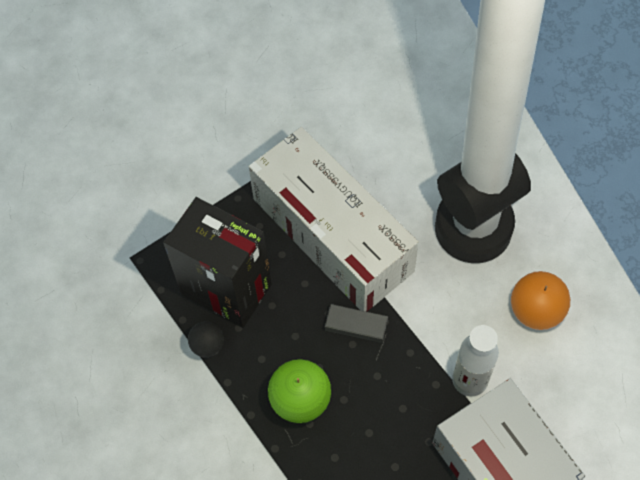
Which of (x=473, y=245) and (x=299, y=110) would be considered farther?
(x=299, y=110)

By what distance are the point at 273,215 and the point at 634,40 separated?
142.6 cm

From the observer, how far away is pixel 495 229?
4.427 ft

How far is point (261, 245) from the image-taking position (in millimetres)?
1241

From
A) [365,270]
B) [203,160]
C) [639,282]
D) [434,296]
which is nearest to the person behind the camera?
[365,270]

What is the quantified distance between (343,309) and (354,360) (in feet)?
0.207

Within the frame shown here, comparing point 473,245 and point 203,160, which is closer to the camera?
point 473,245

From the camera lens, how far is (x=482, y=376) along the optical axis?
4.026 feet

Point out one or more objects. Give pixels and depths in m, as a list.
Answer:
- bottle (476, 361): 1.195 m

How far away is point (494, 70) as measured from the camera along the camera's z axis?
104.5cm

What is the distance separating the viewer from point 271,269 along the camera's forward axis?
136.8 centimetres

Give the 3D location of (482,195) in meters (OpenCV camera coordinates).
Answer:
(0.184, -0.050, 1.242)

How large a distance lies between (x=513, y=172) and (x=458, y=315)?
19.7cm

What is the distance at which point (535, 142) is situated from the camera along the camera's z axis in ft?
4.731

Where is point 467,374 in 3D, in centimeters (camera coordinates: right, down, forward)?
(16.6, 15.1, 123.0)

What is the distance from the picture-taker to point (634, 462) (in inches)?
49.45

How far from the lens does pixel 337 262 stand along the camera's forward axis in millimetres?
1289

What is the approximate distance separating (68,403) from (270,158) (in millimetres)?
380
